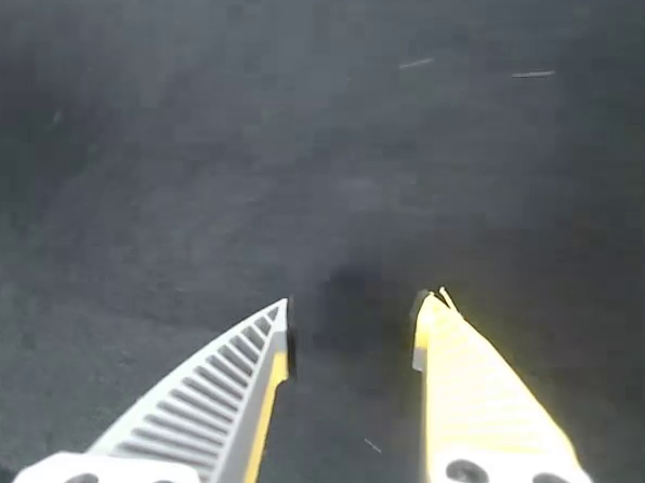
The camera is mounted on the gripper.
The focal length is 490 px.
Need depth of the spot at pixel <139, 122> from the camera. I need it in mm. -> Its depth is about 134 mm.
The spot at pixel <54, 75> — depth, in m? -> 0.134 m.
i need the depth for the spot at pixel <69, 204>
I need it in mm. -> 143 mm, roughly.
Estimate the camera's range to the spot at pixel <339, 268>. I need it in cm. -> Somewhere near 14.6 cm.
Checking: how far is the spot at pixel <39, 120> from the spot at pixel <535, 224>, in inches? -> They're about 5.6 in apart.
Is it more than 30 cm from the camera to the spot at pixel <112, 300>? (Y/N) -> N.
